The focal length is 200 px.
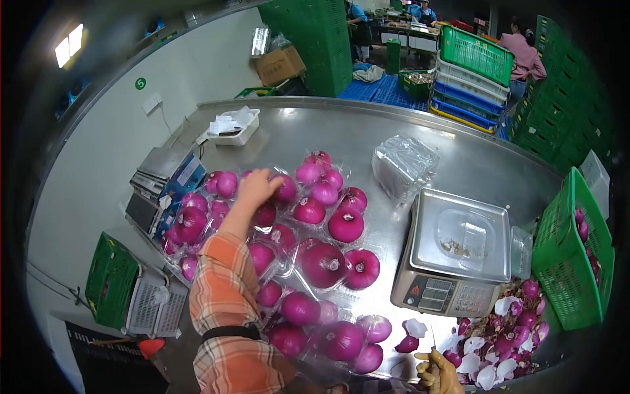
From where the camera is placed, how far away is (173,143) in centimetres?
119.3

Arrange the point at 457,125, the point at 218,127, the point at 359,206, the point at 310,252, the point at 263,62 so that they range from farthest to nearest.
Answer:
the point at 263,62 > the point at 218,127 > the point at 457,125 > the point at 359,206 > the point at 310,252

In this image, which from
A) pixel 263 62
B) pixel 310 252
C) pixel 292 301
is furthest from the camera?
pixel 263 62

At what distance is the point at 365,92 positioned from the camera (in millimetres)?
2243

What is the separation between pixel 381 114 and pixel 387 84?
1878mm

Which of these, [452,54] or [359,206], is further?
[452,54]

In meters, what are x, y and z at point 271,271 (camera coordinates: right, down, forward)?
(-0.110, 0.164, 0.439)

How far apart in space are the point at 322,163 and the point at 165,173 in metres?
0.726

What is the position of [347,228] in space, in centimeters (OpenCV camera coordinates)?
(7.3, 7.4, 52.2)

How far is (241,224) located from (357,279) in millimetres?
308

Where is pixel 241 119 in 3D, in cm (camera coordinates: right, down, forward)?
(-44.4, -46.3, 102.6)

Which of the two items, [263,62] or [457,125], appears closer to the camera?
[457,125]

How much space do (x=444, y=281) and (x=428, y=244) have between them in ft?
0.380

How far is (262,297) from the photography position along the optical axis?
0.424m

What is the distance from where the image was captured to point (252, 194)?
40.6 centimetres

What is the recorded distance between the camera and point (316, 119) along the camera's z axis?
100.1 cm

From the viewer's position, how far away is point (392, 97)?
6.956 ft

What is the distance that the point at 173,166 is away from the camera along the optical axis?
0.748 metres

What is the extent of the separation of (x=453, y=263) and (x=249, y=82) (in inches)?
91.62

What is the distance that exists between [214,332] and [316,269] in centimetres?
25.5

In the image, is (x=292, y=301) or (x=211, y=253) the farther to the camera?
(x=292, y=301)

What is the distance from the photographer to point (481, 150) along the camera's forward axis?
72.1cm

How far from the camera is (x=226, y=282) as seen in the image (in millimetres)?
256
